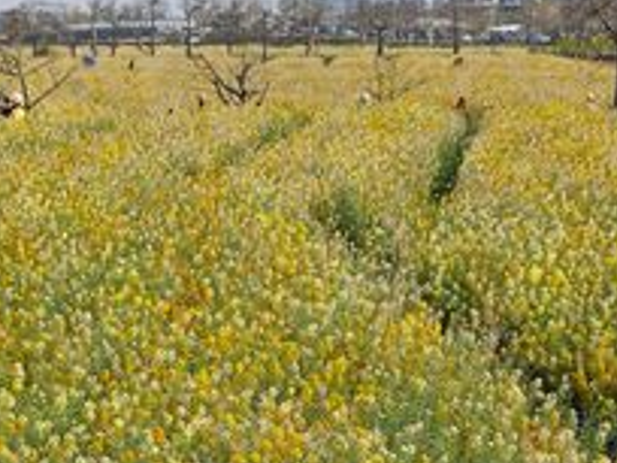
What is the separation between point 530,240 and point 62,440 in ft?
24.9

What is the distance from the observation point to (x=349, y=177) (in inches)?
846

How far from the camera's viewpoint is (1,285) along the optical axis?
1425 centimetres

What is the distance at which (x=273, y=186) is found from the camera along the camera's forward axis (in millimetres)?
20564

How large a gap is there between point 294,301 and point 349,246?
198 inches

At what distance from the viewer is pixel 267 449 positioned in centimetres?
827

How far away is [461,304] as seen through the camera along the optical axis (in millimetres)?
14551

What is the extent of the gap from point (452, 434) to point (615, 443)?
2338mm

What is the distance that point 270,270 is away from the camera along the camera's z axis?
13.9 m

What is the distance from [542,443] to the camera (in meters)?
9.25

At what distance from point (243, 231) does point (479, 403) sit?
6.98 meters

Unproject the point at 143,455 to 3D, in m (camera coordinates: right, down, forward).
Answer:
(-0.85, 1.16, 8.33)

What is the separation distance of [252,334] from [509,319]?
3008 millimetres

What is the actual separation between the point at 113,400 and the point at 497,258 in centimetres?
672

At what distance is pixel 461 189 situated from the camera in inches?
819

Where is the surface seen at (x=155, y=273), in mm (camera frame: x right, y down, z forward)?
(-1343, 375, 14263)

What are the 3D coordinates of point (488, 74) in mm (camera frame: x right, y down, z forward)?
(6530, -5682, 59302)

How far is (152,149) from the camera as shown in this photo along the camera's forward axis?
2606cm
